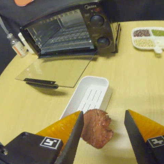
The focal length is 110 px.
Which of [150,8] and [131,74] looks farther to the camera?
[150,8]

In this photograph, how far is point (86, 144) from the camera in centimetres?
18.8

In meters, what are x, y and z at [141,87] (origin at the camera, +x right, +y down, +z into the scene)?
(0.131, 0.018, 0.221)

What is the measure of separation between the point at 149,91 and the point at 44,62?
416 mm

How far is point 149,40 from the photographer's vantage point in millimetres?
286

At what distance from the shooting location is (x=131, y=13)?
0.45 meters

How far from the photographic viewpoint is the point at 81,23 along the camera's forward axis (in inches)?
18.31

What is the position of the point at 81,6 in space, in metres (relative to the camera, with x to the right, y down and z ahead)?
(-0.012, -0.199, 0.200)

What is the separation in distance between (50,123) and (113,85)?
0.639 feet

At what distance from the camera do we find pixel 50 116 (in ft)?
0.88

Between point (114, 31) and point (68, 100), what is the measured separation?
259 mm

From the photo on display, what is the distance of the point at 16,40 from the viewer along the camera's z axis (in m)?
0.53

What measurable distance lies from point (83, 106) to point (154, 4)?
2.198 ft

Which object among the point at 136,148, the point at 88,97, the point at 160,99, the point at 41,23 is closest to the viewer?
the point at 136,148

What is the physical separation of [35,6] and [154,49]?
31.55 inches

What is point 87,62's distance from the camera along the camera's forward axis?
348mm

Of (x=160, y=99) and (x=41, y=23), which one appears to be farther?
(x=41, y=23)

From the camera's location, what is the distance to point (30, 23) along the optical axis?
30.4cm

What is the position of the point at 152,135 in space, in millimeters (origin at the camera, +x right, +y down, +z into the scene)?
(59, 59, 73)

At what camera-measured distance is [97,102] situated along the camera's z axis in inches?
9.25

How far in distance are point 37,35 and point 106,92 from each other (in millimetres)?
386

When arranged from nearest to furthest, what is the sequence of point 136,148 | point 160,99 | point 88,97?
point 136,148
point 160,99
point 88,97

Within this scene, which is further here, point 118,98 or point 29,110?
point 29,110
